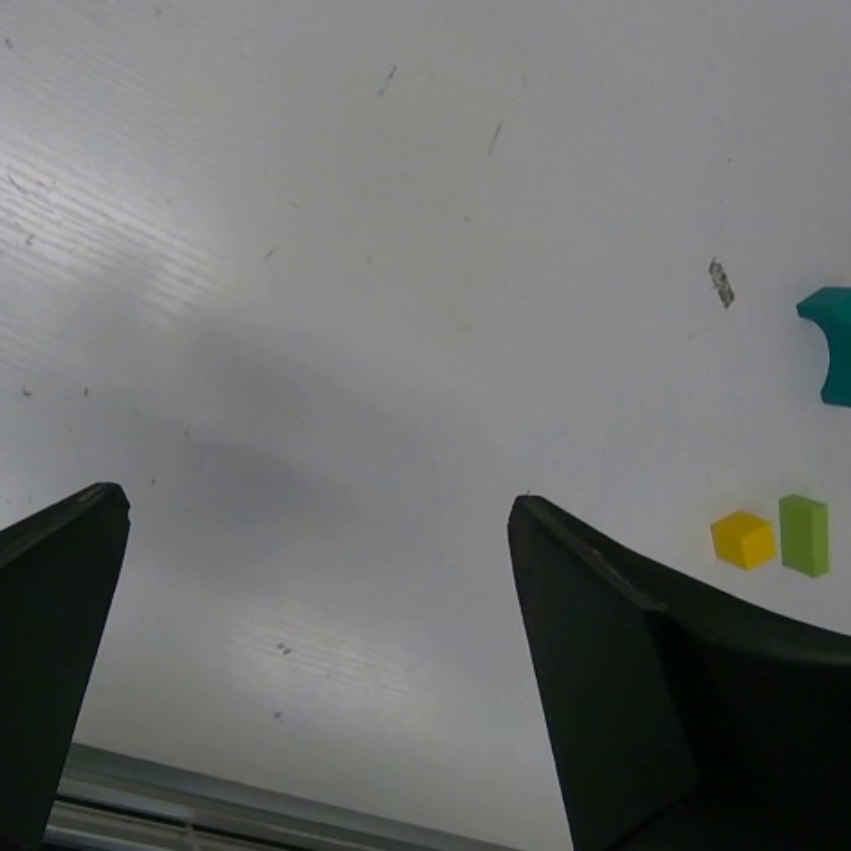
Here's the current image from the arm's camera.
1. Estimate the left/right move needed to align the gripper with the smaller yellow block at (x=745, y=536). Reply in plain English.
Probably 10.2 inches to the right.
2. Quick one: lateral offset from the jaws to the lime-green block at (x=805, y=539)? Reply in plain English.
12.3 inches to the right, approximately.
3. how much further does the gripper need to advance to be level with the smaller yellow block at (x=745, y=536)
Reply in plain English.
5.8 inches along the approach axis.
4. How much approach distance remains between the fingertips and the lime-green block at (x=805, y=539)? Reply in plain English.
6.2 inches in the pointing direction.
